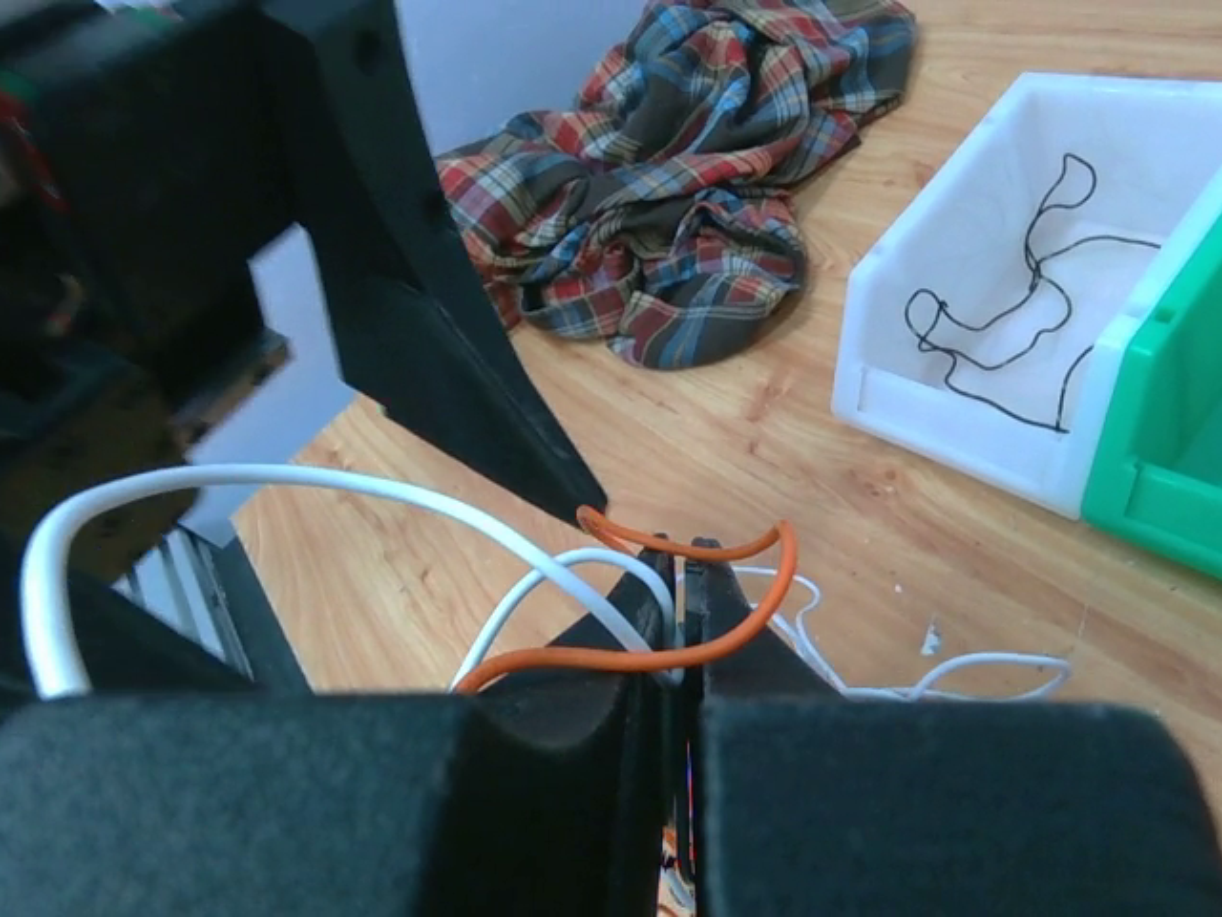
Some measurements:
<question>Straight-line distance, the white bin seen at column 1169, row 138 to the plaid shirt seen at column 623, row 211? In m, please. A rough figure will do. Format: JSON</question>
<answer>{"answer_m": 0.29}</answer>
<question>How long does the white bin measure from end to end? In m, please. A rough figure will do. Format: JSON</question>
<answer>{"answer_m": 0.19}</answer>
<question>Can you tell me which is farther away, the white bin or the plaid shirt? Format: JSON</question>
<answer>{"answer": "plaid shirt"}</answer>
